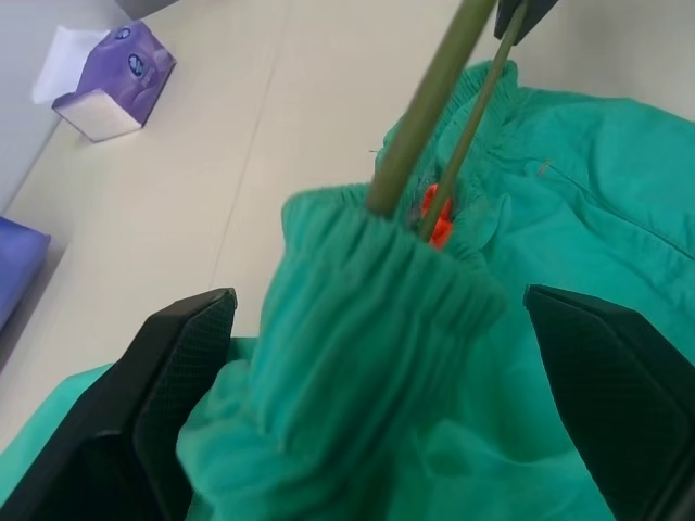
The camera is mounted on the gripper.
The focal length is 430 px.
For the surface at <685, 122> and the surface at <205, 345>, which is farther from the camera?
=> The surface at <685, 122>
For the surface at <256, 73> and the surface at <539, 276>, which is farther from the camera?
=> The surface at <256, 73>
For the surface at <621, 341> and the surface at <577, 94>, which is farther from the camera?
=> The surface at <577, 94>
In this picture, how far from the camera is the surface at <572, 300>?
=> About 83 millimeters
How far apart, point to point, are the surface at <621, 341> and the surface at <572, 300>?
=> About 15 millimeters
